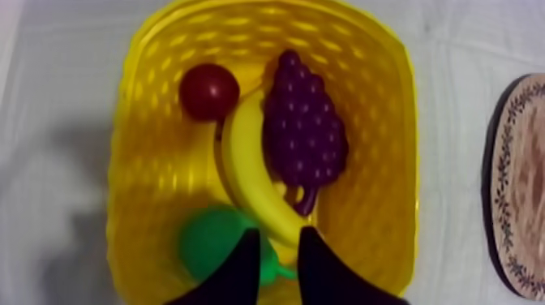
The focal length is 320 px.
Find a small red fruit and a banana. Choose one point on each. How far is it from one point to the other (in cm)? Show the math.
Small red fruit: at (208, 92), depth ≈ 25.4 cm
Banana: at (246, 170), depth ≈ 25.5 cm
Gap in the image plane ≈ 7.2 cm
Depth gap = 25.5 − 25.4 = 0.1 cm
Total distance = √(gap in the image plane² + depth gap²) = √(7.2² + 0.1²) = 7.2 cm
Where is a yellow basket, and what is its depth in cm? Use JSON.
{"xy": [382, 162], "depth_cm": 23.0}
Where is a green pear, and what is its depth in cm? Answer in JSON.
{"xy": [208, 244], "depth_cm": 23.1}
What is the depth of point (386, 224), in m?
0.22
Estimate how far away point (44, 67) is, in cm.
29.6
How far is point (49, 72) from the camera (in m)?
0.30
